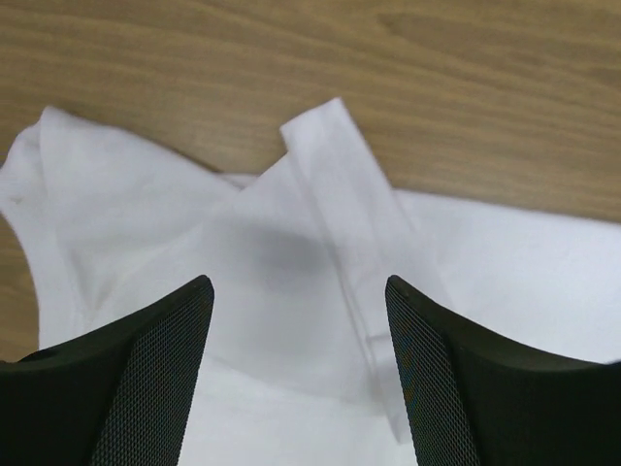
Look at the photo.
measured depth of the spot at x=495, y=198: 0.206 meters.
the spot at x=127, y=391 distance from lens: 0.083 meters.
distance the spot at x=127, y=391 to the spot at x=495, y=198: 0.195 meters.
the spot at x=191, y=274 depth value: 0.210 meters.
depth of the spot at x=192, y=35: 0.192 meters.
